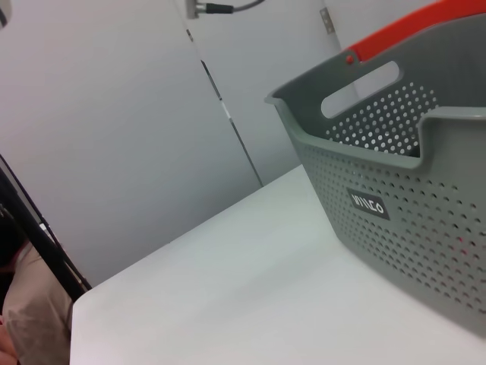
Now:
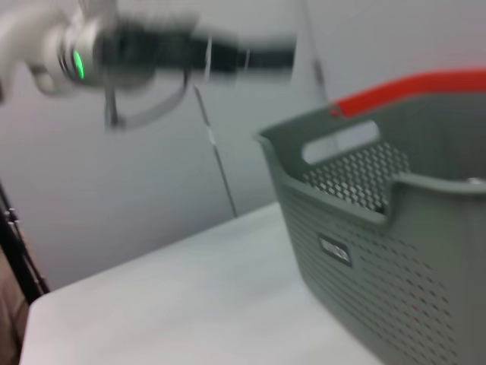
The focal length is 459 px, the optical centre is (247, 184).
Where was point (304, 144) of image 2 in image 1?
[321, 99]
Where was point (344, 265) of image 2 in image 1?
[380, 218]
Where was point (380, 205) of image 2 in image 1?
[410, 149]
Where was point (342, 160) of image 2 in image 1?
[365, 108]
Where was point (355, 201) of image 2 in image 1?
[384, 149]
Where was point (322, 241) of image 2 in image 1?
[354, 197]
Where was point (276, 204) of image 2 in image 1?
[300, 166]
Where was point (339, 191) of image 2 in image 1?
[364, 141]
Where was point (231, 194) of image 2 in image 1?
[254, 163]
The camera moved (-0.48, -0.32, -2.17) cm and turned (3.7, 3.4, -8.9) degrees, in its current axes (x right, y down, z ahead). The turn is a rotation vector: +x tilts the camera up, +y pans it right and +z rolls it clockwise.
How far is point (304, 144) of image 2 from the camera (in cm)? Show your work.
Same point in image 1: (321, 99)
Lens distortion: small
Without the rotation = (321, 99) rotated by (-3.7, -3.4, 8.9) degrees = (303, 140)
Parallax in y = 140 - 144 = -4 px, too small to triangulate
Depth by eye ~ 56.3 cm
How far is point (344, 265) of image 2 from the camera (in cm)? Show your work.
Same point in image 1: (380, 218)
Lens distortion: small
Without the rotation = (380, 218) rotated by (-3.7, -3.4, 8.9) degrees = (343, 265)
Parallax in x = 343 - 344 = -1 px, too small to triangulate
Depth by eye ~ 40.3 cm
